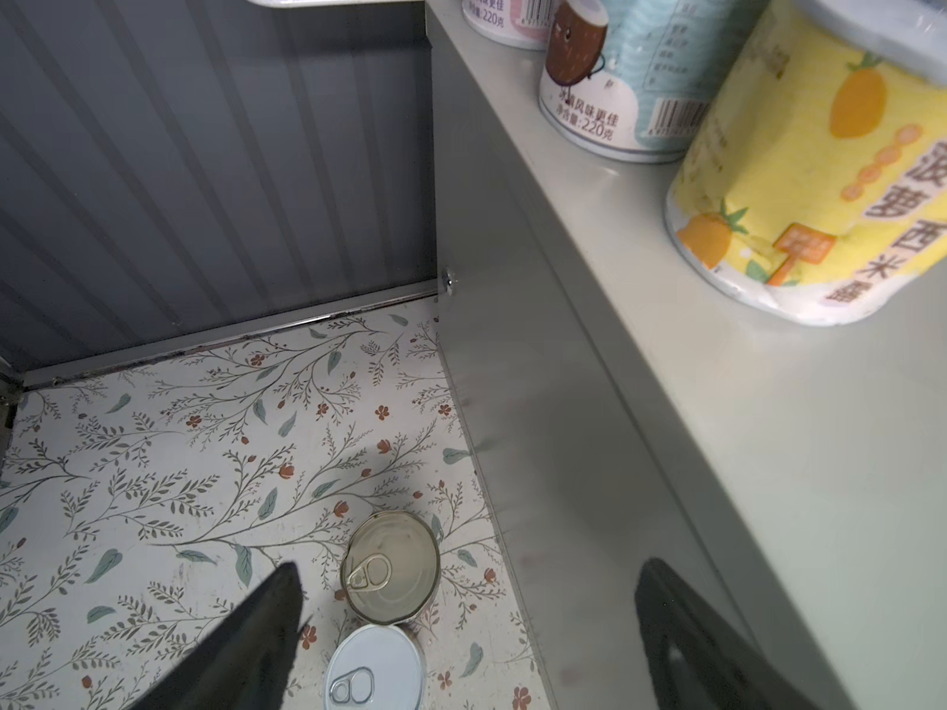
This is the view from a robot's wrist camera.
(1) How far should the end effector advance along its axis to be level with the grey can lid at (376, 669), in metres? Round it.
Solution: 0.11 metres
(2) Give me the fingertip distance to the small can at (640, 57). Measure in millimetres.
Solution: 157 millimetres
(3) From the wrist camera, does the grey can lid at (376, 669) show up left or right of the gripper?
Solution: left
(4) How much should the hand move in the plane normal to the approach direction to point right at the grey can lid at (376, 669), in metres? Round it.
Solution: 0.07 metres to the left, 0.25 metres down
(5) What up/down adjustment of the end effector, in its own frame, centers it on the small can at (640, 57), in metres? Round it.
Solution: 0.11 metres up
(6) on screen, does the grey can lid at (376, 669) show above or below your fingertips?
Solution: below
